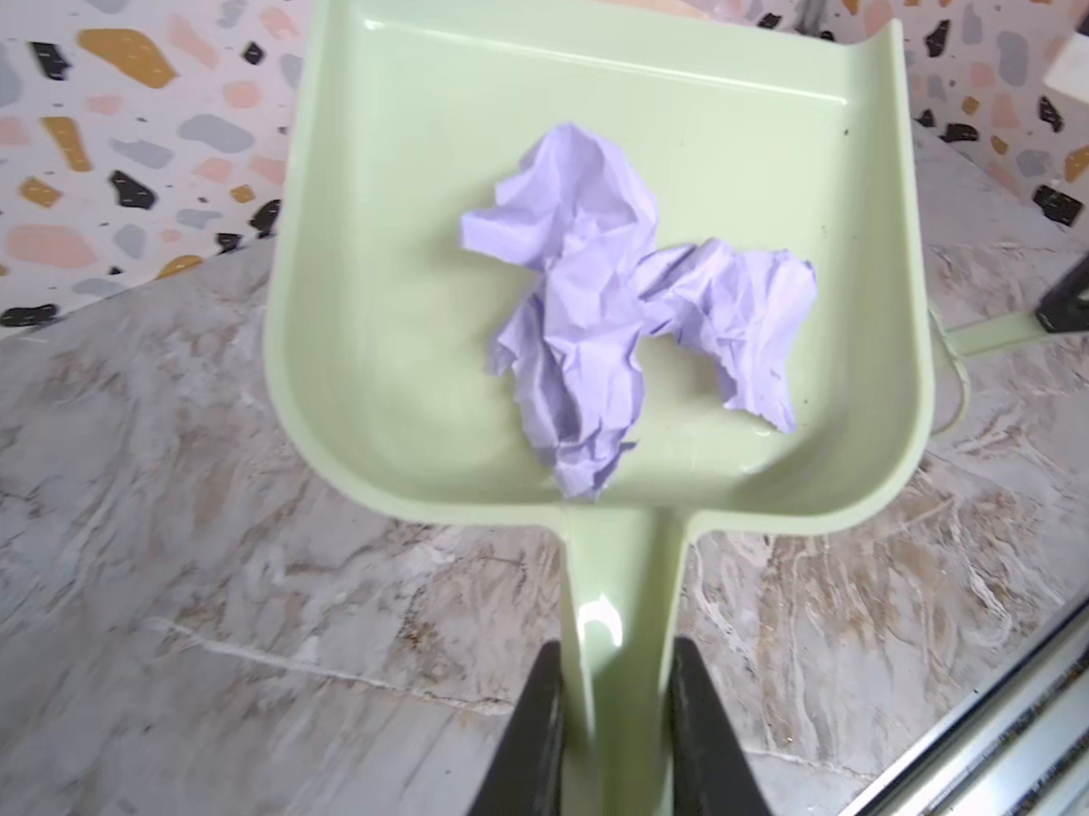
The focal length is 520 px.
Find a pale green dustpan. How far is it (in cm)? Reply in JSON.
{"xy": [394, 274], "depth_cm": 11.8}
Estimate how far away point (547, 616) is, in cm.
40.7
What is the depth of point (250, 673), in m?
0.39
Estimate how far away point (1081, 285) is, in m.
0.26
